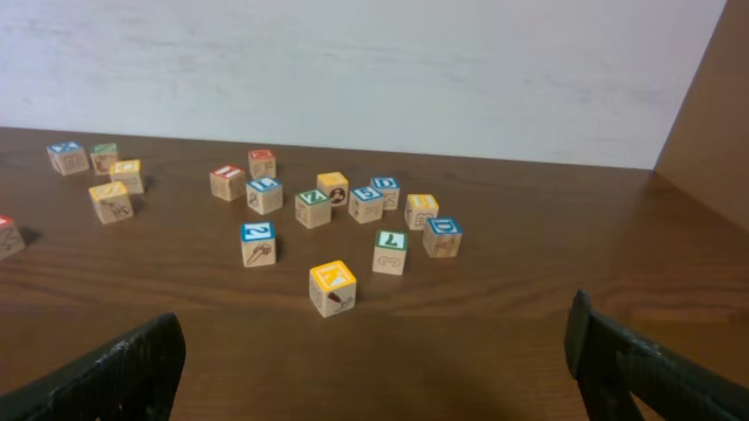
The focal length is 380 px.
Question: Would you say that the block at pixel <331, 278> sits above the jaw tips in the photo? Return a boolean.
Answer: True

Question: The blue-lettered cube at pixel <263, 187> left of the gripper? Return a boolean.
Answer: True

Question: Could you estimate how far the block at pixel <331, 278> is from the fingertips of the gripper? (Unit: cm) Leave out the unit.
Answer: 22

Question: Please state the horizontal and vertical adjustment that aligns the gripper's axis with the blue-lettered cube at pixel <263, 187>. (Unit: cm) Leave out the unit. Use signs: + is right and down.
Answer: (-12, 8)

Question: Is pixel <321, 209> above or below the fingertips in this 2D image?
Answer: Above

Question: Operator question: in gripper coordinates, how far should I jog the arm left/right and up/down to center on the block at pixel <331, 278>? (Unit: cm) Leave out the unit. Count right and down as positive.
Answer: (-3, 11)

